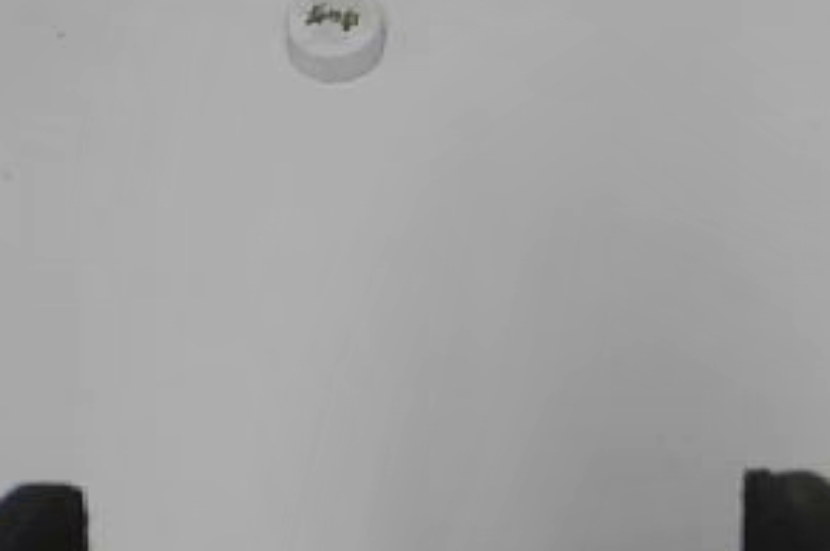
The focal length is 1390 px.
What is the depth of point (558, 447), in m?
0.372
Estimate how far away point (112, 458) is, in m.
0.366
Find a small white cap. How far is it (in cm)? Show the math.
Location: (336, 18)
Endpoints: (288, 32), (385, 32)
Size in pixels = 385 - 288 = 97 px
Real size ≈ 2.9 cm
Depth = focal length × real size / size in pixels = 1390 × 2.9 / 97 = 41.6 cm
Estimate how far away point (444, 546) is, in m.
0.357
